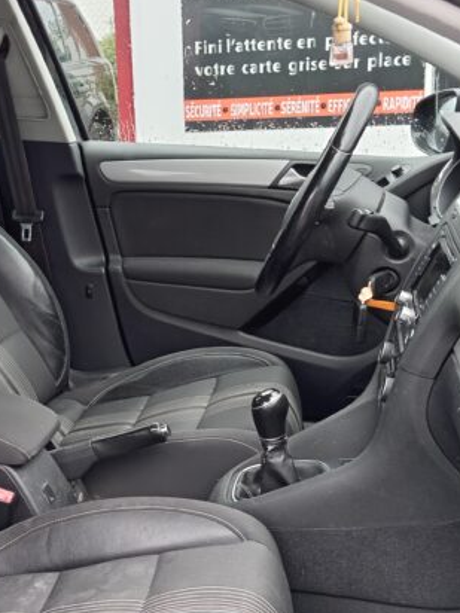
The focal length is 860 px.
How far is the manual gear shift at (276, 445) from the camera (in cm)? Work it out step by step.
Edges: (270, 388), (270, 492)
Real size ~ 14.9 cm
Size in pixels = 492 - 388 = 104 px
Depth = focal length * real size / size in pixels = 860 * 14.9 / 104 = 123.2 cm
